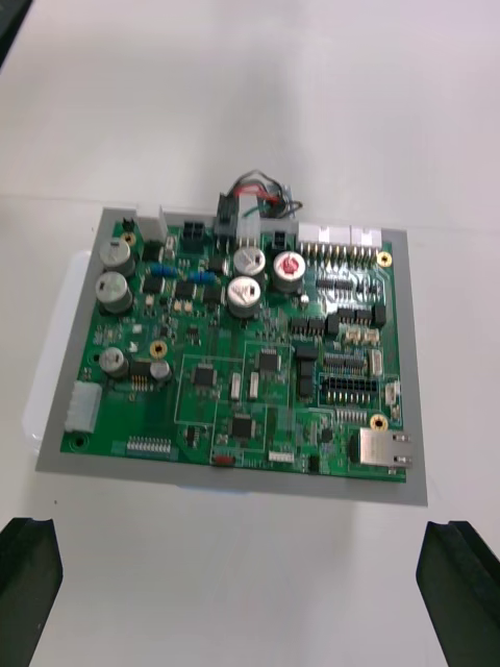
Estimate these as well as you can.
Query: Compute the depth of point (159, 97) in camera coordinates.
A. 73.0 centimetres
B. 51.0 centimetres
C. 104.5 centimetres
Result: B
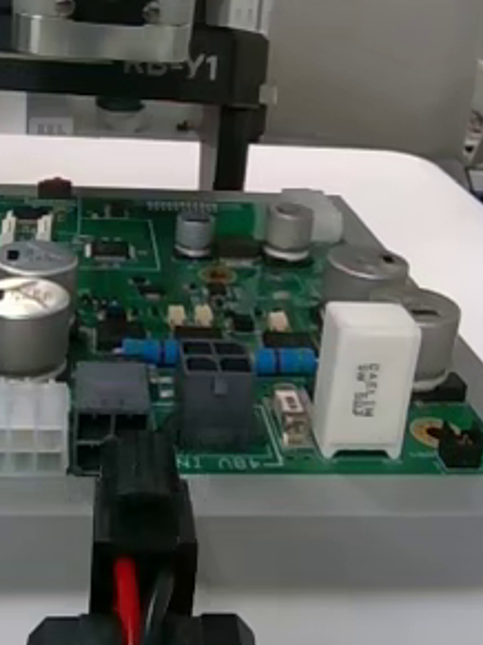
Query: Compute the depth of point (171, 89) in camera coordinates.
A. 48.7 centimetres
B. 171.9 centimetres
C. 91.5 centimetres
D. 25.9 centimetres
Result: D
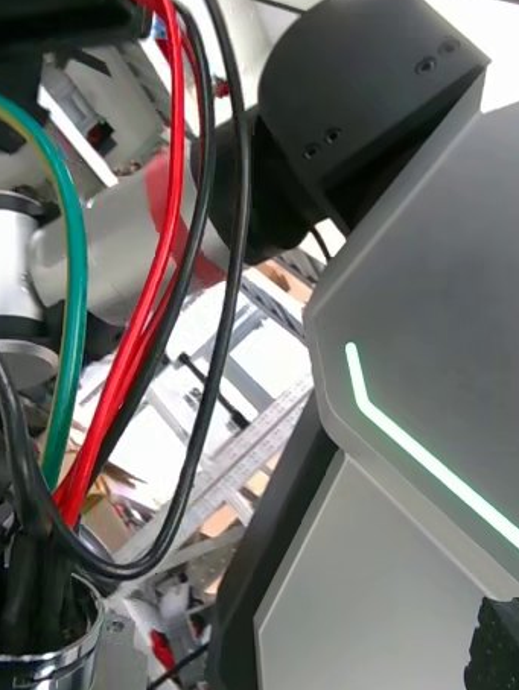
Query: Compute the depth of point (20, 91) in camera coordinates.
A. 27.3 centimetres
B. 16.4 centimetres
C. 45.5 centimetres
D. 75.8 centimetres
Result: B
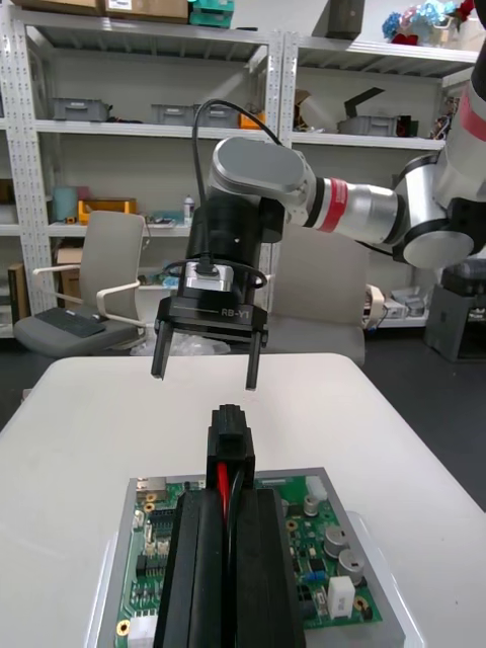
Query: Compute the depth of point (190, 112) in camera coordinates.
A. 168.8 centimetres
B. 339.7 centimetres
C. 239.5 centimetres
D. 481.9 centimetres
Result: C
